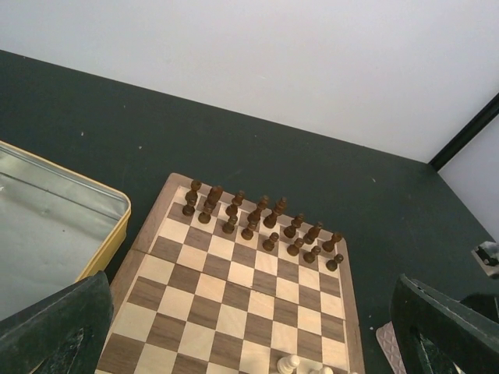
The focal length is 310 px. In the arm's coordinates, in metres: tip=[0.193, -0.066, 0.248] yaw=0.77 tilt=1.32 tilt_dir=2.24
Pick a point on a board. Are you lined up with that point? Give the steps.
Board: at (208, 303)
Where the gripper would land if it went straight down: below the picture
Error right in the picture ≈ 0.038 m
Error up in the picture ≈ 0.112 m
Picture right, in the arm's axes = (cos(yaw), sin(yaw)) = (cos(0.77), sin(0.77)) = (0.718, 0.696)
Picture up, in the arm's axes = (-sin(yaw), cos(yaw)) = (-0.696, 0.718)
Move = error right · picture right + error up · picture up = 0.038 · (0.718, 0.696) + 0.112 · (-0.696, 0.718) = (-0.051, 0.107) m
Target = tip + move = (0.193, -0.066) + (-0.051, 0.107) = (0.142, 0.041) m
Distance to move = √((-0.051)² + 0.107²) = 0.119 m
Lined up (within 0.02 m)? 0.119 ≥ 0.02, so no
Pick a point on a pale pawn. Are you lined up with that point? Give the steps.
Pale pawn: at (286, 362)
Where the gripper would land if it went straight down: below the picture
Error right in the picture ≈ 0.123 m
Error up in the picture ≈ 0.063 m
Picture right, in the arm's axes = (cos(yaw), sin(yaw)) = (cos(0.77), sin(0.77)) = (0.718, 0.696)
Picture up, in the arm's axes = (-sin(yaw), cos(yaw)) = (-0.696, 0.718)
Move = error right · picture right + error up · picture up = 0.123 · (0.718, 0.696) + 0.063 · (-0.696, 0.718) = (0.044, 0.131) m
Target = tip + move = (0.193, -0.066) + (0.044, 0.131) = (0.237, 0.065) m
Distance to move = √(0.044² + 0.131²) = 0.138 m
Lined up (within 0.02 m)? 0.138 ≥ 0.02, so no
